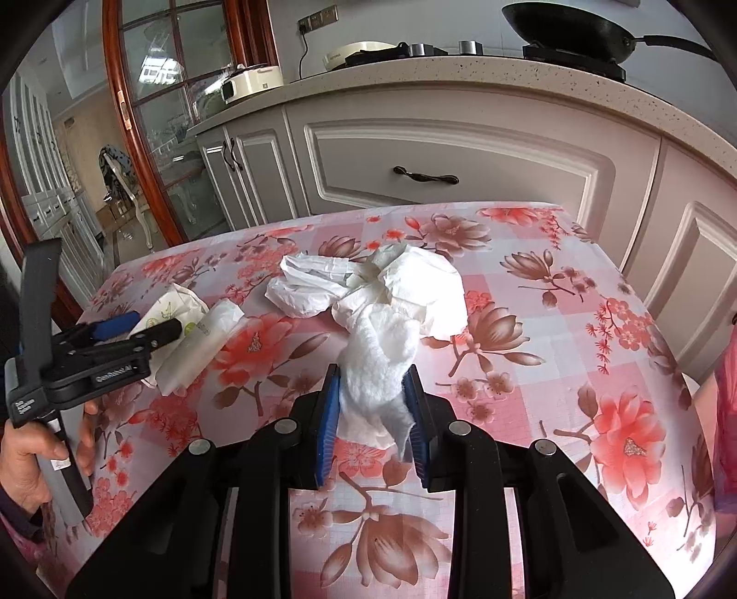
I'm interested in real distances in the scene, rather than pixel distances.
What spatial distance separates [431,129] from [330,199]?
13.73 inches

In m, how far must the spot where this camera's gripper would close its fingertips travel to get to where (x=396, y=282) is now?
0.056

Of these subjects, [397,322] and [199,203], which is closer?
[397,322]

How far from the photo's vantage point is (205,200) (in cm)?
131.9

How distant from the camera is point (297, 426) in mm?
78

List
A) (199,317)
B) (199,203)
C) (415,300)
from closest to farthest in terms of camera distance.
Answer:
(415,300) < (199,317) < (199,203)

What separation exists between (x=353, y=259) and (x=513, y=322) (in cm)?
16.3

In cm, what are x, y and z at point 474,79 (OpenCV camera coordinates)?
(13.7, -29.6, 26.8)

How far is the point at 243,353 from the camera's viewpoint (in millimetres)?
212

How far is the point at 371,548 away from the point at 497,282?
22.1 cm

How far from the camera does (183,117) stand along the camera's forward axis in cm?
98.8

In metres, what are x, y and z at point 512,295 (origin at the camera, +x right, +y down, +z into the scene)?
(0.120, -0.008, 0.219)

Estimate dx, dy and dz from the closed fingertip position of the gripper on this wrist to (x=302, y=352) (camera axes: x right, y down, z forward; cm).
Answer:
(-5.2, -0.1, 7.7)

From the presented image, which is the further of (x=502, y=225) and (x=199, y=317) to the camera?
(x=502, y=225)

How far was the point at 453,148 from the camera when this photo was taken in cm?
39.1

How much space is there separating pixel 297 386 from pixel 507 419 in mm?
139

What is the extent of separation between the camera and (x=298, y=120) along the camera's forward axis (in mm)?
551

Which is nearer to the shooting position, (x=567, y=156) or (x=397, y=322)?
(x=397, y=322)

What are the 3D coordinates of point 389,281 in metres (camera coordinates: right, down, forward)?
(0.010, -0.012, 0.154)

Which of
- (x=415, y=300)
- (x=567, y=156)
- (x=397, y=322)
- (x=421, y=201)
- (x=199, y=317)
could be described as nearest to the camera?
(x=397, y=322)

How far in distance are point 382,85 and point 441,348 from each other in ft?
1.436

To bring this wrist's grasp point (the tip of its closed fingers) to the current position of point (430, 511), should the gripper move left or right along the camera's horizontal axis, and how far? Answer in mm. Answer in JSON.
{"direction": "right", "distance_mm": 30}

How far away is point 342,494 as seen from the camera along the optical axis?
130 mm

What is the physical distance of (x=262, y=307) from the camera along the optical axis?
0.816 ft

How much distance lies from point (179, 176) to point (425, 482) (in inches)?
65.20

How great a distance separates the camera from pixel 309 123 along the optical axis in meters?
0.540

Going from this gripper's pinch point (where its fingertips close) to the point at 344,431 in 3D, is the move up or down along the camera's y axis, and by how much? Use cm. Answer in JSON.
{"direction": "down", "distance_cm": 2.1}
